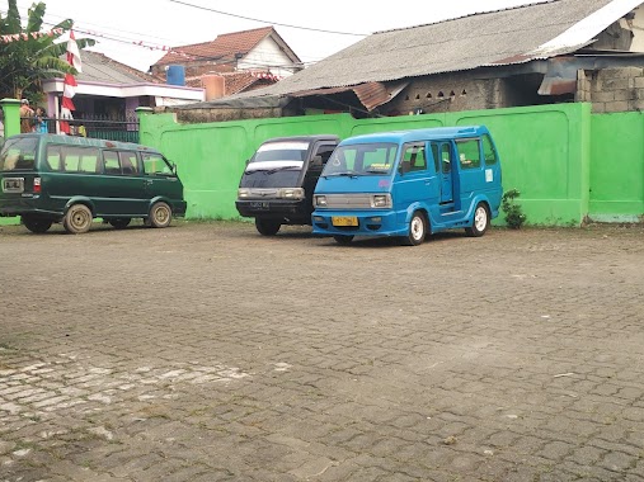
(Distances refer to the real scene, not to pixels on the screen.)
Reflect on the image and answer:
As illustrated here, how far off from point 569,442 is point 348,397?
1.40m

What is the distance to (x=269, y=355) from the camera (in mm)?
5808

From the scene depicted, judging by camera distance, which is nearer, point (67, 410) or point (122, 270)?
point (67, 410)

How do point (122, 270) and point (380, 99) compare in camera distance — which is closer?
point (122, 270)

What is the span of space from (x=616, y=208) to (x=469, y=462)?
12.9m

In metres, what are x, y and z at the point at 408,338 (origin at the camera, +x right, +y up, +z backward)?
(0.72, -0.81, -6.30)

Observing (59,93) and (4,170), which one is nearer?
(4,170)

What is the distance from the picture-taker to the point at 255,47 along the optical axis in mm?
51270

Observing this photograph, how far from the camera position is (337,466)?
3697mm

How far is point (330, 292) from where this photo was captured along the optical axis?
869 centimetres

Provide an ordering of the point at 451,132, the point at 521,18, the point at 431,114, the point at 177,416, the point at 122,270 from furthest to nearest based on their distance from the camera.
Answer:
the point at 521,18 > the point at 431,114 > the point at 451,132 > the point at 122,270 > the point at 177,416

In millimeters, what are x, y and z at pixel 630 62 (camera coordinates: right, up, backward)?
(6933, 4009, -16854)

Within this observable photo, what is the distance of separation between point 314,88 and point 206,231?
6485mm

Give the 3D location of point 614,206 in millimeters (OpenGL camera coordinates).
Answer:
(5995, 717, -15401)

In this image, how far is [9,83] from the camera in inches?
1201

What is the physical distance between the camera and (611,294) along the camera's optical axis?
26.5 feet

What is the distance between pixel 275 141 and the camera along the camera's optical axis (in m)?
15.9

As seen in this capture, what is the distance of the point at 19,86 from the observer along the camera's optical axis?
3046 cm

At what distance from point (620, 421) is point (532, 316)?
290cm

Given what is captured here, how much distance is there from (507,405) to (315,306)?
3.53m

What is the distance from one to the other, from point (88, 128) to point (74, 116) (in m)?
14.1

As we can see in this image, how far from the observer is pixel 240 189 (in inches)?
615

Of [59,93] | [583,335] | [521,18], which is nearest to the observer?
[583,335]
